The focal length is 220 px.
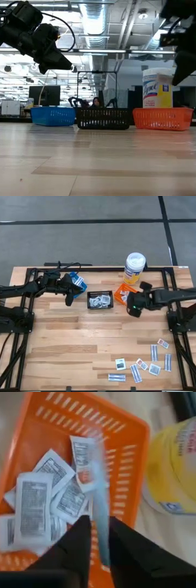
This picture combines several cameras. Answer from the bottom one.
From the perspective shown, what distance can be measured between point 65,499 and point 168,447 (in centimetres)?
10.6

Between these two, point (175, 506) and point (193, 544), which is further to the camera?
point (193, 544)

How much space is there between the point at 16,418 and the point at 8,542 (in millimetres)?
109

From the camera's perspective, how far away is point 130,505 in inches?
7.51

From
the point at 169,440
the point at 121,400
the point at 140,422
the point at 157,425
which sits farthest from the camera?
the point at 157,425

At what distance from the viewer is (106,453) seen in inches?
8.61

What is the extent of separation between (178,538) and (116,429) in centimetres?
17.3

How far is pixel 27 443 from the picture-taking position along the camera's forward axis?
190mm

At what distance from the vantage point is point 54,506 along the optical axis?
193mm

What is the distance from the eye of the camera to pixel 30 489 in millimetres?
181

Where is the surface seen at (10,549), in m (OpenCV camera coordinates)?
(-0.068, 0.046, 0.169)

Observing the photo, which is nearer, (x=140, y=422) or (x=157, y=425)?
(x=140, y=422)

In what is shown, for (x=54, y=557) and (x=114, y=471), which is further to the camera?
(x=114, y=471)

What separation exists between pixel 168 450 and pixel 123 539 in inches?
5.97

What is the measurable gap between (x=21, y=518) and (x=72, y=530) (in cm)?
10.3

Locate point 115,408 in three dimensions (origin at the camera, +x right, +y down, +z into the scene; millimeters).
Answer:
(13, -64, 175)

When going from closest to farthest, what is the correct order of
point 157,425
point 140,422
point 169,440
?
point 140,422
point 169,440
point 157,425

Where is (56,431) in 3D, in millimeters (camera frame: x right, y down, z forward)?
(-39, -54, 205)

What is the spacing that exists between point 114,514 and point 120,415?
83 mm

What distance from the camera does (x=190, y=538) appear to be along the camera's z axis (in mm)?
305

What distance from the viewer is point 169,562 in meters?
0.065

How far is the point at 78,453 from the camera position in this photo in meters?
0.206

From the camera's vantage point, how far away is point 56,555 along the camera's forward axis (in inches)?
2.60
